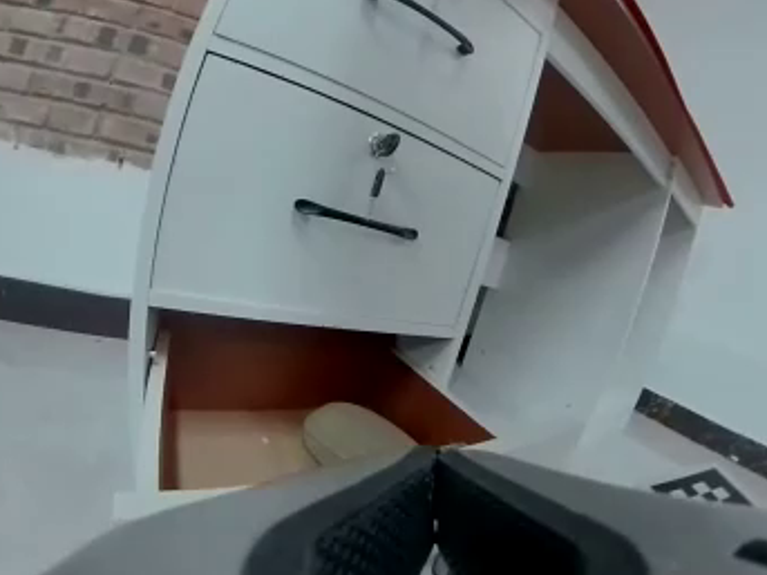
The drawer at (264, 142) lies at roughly 225 mm from the camera.
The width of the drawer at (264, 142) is 185 mm.
